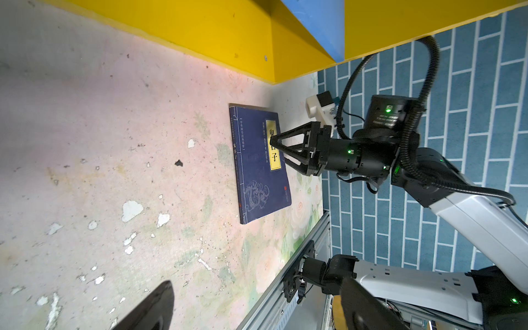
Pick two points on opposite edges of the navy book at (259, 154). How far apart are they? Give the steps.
True size ≈ 18.7 cm
Endpoints: (255, 109), (266, 214)
Size in the image = √((266 - 255)² + (214 - 109)²) = 106 px
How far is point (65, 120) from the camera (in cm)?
14.7
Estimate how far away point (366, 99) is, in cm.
61.6
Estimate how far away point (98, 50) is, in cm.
16.2
